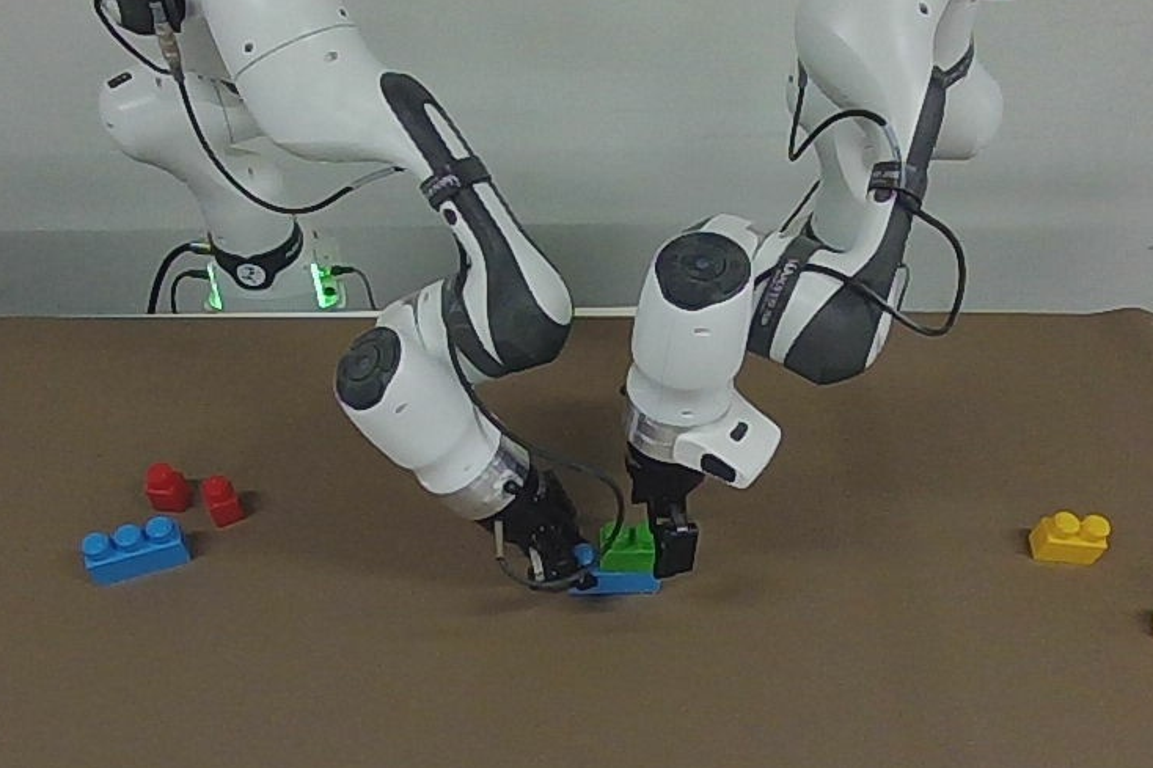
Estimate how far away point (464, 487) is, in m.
0.824
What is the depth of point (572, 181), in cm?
183.9
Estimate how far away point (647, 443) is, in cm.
79.8
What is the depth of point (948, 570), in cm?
102.2
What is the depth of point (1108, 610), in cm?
100.4
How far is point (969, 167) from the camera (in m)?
1.850
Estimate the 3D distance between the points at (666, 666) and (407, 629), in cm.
26.4
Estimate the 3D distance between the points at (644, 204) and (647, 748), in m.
1.263
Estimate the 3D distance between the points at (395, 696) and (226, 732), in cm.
15.9
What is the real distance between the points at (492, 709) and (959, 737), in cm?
44.6
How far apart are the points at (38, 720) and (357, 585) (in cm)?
32.1
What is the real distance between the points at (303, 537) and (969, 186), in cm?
151.2
